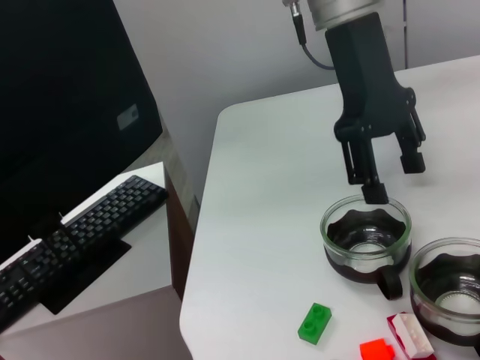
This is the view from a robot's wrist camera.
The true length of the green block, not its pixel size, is 3.2 centimetres.
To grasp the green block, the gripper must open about 1.7 centimetres.
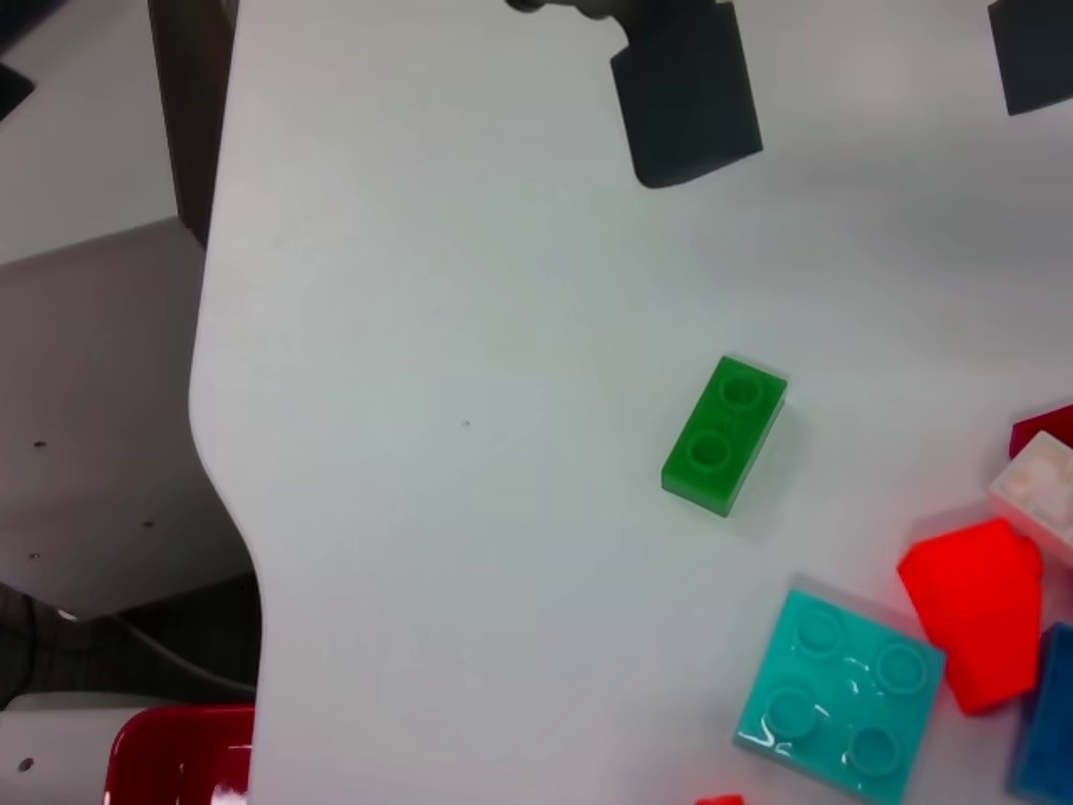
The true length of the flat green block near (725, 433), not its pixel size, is 3.3 centimetres.
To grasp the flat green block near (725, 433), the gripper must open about 1.6 centimetres.
